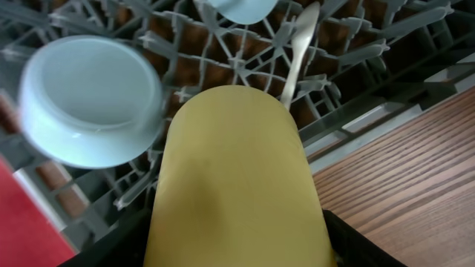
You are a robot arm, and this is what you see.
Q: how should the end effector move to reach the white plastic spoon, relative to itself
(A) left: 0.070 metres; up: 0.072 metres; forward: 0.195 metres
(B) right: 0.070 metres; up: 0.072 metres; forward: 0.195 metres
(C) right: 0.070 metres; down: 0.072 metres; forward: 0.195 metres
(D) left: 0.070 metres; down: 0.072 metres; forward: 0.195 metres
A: B
